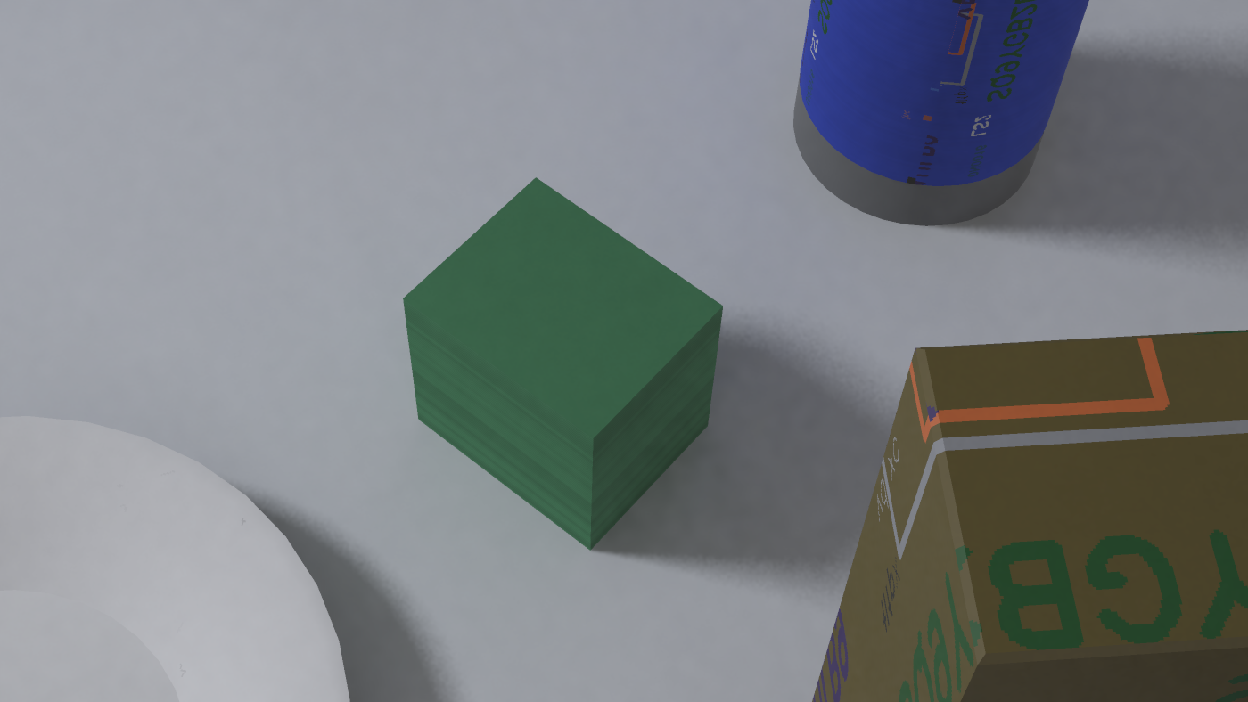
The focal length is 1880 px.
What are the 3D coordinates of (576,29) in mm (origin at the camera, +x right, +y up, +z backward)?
(-12, 79, -460)

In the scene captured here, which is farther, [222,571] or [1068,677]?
[222,571]

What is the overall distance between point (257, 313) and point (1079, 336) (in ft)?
0.595

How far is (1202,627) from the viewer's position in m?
0.183

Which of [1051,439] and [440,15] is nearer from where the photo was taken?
[1051,439]

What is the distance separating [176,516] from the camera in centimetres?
36.9

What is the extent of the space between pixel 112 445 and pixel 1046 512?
23.4cm

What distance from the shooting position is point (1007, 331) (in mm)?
415

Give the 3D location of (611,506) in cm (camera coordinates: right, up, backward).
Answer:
(-0.2, -3.1, -37.8)

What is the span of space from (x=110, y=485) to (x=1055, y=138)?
230mm

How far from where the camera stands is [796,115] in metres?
0.440

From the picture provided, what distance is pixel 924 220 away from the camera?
1.407ft

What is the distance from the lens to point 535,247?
36.8 cm

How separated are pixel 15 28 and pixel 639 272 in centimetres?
18.6

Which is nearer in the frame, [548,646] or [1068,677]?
[1068,677]

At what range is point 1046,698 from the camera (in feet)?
0.623

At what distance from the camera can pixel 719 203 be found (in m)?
0.432

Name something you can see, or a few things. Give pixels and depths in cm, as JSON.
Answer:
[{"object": "block", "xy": [562, 360], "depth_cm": 35.4}]
